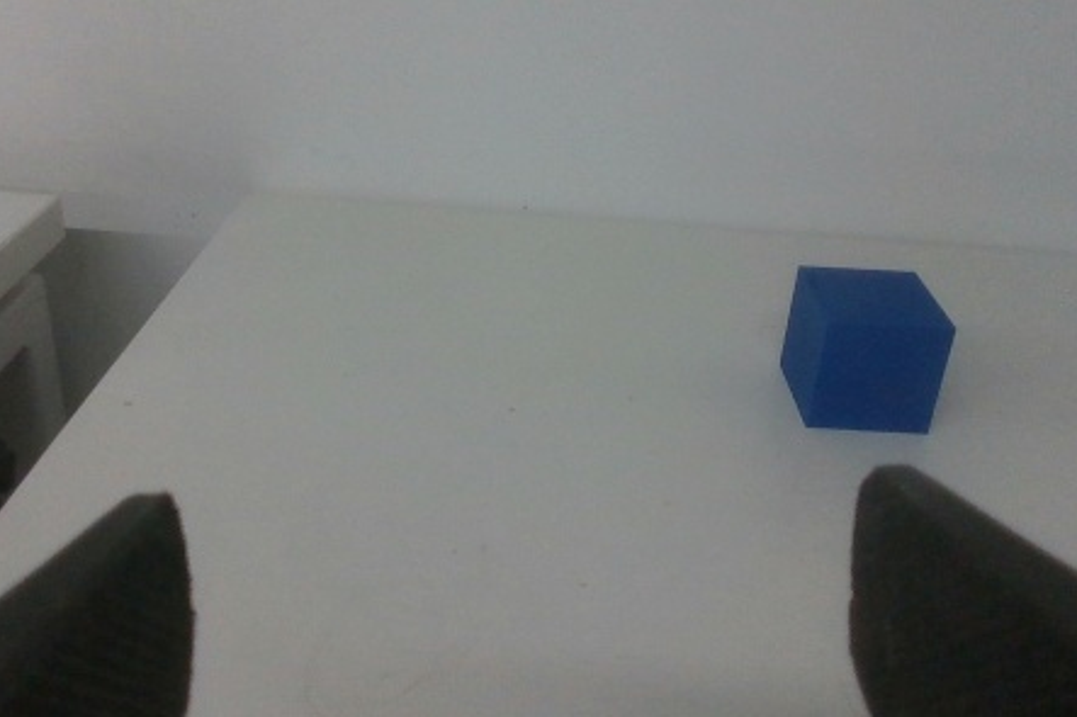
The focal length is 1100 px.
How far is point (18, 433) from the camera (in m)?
0.646
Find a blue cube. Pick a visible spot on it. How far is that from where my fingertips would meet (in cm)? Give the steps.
Where the fingertips would meet: at (531, 566), depth ≈ 11.9 cm
Blue cube: at (871, 329), depth ≈ 43.9 cm
Forward = object depth - fingertip depth = 43.9 - 11.9 = 32.0 cm
Right of the fingertips ≈ 14.6 cm
Down from the fingertips ≈ -1.1 cm
Straight-line distance = √(forward² + right² + down²) = √(32.0² + 14.6² + (-1.1)²) = 35.2 cm
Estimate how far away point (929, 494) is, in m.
0.106
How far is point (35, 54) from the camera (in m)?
0.641
